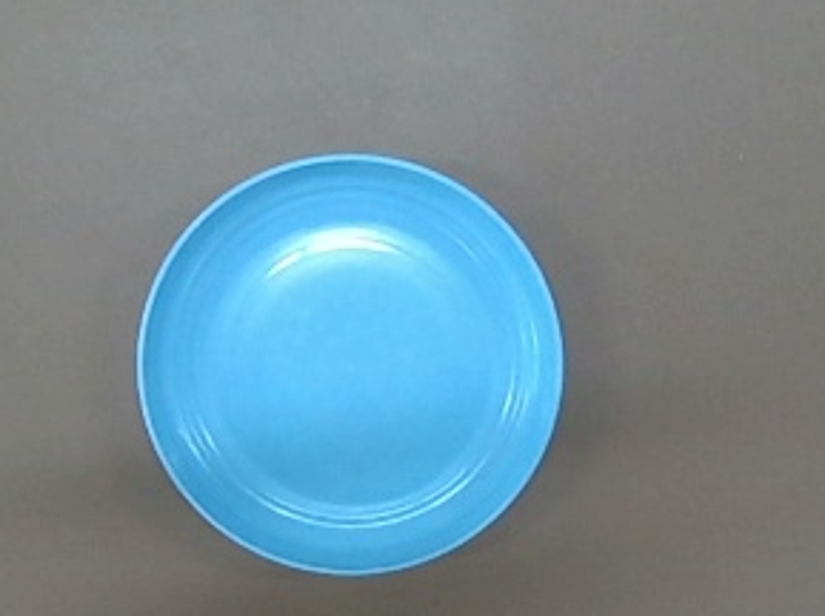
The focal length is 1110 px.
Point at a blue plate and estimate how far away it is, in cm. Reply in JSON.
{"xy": [349, 343], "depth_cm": 53.2}
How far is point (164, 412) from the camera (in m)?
0.521
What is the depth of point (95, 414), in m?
0.540
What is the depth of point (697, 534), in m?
0.558
